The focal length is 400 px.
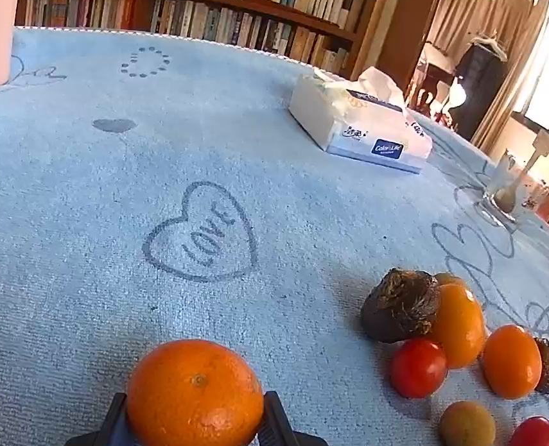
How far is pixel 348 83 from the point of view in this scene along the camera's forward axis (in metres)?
0.366

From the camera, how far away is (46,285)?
139mm

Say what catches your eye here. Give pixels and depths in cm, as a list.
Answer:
- mandarin orange [194,425]: 8.7 cm
- blue towel [8,264]: 13.8 cm

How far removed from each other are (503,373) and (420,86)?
3073 millimetres

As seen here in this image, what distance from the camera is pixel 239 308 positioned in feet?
0.551

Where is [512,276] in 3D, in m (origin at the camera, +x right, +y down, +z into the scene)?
(0.212, 0.035, 0.302)

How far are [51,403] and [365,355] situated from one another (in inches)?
5.27

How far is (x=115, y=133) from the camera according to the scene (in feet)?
0.826

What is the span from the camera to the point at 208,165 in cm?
25.5

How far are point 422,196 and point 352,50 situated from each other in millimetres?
929

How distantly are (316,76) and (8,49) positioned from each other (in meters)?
0.301

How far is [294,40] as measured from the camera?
1.242m

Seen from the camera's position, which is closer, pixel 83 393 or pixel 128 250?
pixel 83 393

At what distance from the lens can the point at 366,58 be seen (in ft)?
4.222

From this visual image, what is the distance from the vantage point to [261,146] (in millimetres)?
304

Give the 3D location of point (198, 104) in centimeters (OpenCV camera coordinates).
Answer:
(-6.4, -10.8, 34.1)

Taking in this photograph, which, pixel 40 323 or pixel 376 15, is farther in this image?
pixel 376 15

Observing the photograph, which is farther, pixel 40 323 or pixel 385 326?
pixel 385 326
